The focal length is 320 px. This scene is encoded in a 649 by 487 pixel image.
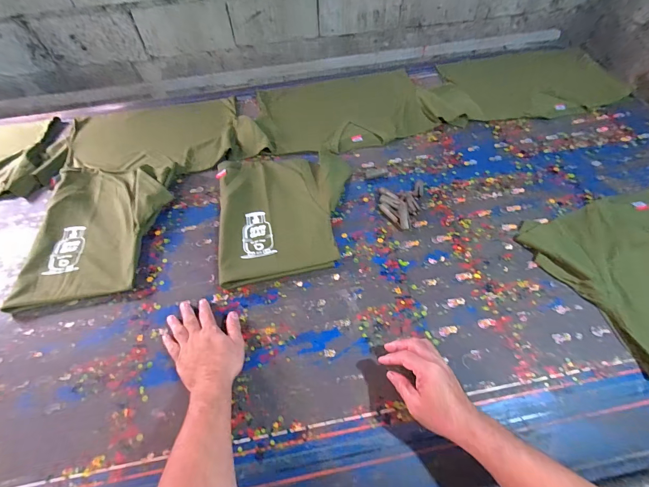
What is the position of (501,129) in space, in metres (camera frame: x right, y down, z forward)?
(0.512, -0.328, 0.929)

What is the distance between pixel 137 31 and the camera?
4.443ft

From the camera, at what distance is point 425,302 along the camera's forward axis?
24.65 inches

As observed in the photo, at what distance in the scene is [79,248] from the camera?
28.55 inches

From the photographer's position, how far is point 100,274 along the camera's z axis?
0.67 meters

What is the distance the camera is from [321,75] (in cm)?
118.5

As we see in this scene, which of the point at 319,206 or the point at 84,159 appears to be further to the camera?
the point at 84,159

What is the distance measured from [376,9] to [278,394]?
1.65 m

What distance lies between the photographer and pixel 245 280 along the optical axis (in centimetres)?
66.7

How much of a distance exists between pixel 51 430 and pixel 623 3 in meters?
2.59

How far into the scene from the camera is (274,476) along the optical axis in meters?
0.48

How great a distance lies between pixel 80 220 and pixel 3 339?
0.28m

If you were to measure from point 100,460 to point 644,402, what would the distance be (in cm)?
86.2

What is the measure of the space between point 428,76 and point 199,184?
85.3 cm

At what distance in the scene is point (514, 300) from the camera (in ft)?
2.03

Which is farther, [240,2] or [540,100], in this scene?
[240,2]

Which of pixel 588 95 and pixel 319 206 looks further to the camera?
pixel 588 95

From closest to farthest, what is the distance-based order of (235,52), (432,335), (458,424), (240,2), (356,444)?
(458,424) < (356,444) < (432,335) < (240,2) < (235,52)

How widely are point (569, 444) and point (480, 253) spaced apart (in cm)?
34.7

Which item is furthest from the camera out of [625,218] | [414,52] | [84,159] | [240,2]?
[240,2]

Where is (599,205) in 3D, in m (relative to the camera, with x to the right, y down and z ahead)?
(0.637, -0.089, 0.745)

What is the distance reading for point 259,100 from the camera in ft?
3.46

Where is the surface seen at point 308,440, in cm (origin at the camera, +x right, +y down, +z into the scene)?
(-2.4, 30.8, 50.2)
